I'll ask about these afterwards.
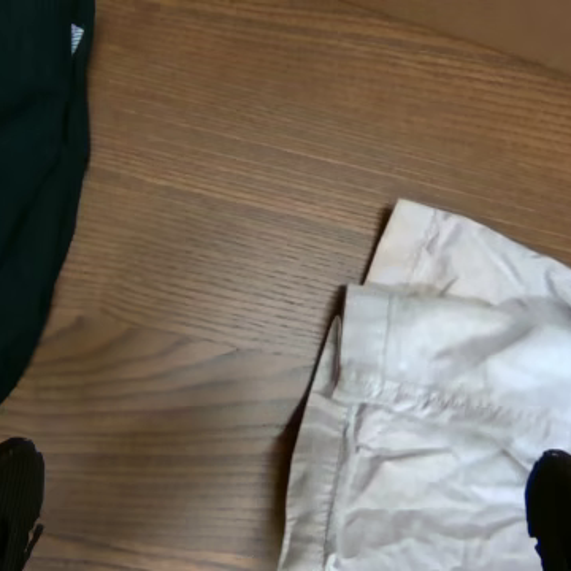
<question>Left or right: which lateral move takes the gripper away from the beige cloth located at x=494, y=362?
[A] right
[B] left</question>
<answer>B</answer>
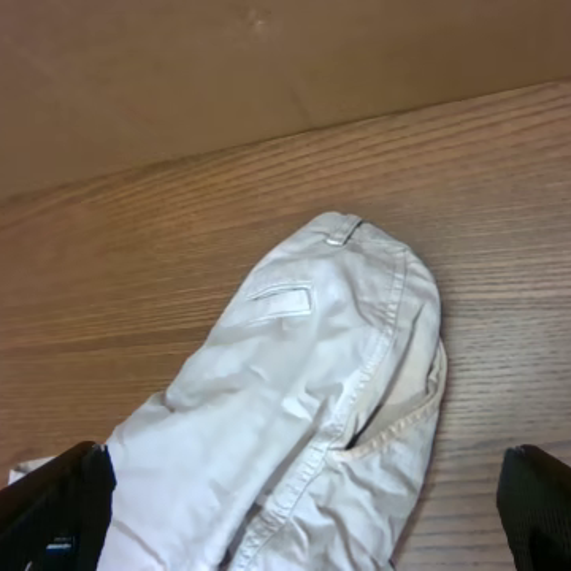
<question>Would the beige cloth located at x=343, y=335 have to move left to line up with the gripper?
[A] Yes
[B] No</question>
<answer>A</answer>
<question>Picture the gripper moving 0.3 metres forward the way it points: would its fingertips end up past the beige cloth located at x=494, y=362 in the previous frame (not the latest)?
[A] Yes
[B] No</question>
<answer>A</answer>
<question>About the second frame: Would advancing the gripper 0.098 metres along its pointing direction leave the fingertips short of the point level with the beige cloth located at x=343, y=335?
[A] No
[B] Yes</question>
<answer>B</answer>
